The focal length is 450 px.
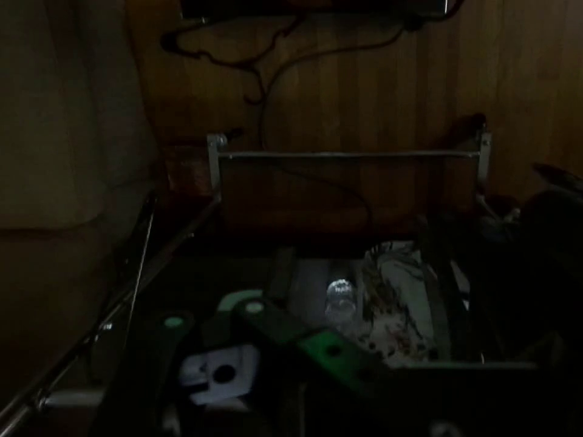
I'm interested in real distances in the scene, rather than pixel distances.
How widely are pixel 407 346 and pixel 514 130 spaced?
0.86m

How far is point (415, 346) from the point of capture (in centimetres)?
55.0

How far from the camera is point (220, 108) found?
4.116ft

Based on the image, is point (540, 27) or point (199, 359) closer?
point (199, 359)

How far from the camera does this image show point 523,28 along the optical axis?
1080 millimetres

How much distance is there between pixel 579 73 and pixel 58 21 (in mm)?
1193

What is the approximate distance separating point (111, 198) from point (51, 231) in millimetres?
166

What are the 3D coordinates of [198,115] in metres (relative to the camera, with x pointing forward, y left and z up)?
(1.267, 0.255, 0.285)

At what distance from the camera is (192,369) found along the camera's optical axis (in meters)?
0.10

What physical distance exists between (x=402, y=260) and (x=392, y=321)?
97 mm

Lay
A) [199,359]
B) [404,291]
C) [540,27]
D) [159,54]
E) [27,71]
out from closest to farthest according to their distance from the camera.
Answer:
[199,359], [404,291], [27,71], [540,27], [159,54]

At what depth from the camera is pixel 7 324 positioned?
3.320 ft

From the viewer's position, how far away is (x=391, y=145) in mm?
1231

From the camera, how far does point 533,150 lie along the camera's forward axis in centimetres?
118.5

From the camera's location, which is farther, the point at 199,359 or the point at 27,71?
the point at 27,71

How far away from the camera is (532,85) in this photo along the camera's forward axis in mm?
1126

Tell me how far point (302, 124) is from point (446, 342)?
83.9cm

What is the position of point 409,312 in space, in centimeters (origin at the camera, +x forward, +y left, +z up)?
(60.7, -16.5, -13.2)

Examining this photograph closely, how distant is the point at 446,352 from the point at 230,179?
0.93 metres

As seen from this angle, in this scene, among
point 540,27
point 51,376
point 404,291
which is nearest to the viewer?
point 51,376

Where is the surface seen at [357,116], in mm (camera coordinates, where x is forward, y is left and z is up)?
(1215, -184, 282)

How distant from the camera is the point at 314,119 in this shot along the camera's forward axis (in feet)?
4.04

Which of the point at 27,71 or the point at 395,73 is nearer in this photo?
the point at 27,71
